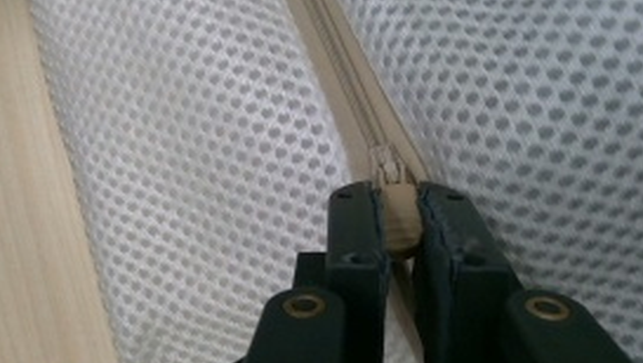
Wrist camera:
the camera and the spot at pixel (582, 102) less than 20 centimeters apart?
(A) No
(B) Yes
(B)
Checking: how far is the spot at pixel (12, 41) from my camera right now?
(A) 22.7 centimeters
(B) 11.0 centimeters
(A)
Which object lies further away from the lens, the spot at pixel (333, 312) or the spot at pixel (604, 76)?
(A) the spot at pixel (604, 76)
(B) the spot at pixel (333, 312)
(A)
